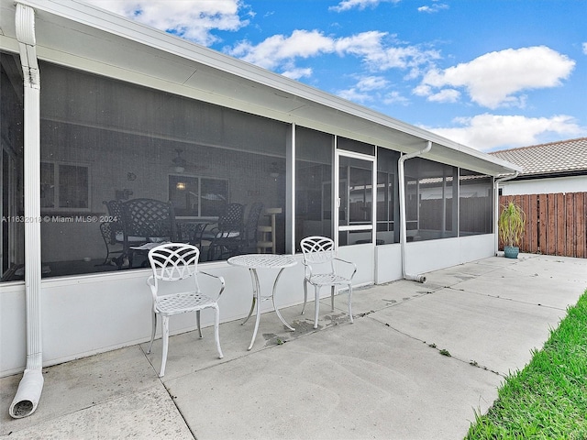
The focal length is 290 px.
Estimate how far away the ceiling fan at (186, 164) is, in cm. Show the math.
Opposite edges: (175, 148), (205, 170)
Real size ≈ 37.7 cm
Size in the image = √((205 - 175)² + (170 - 148)²) = 37 px
Distance from the camera = focal length · real size / size in the image = 290 · 37.7 / 37 = 295.5 cm
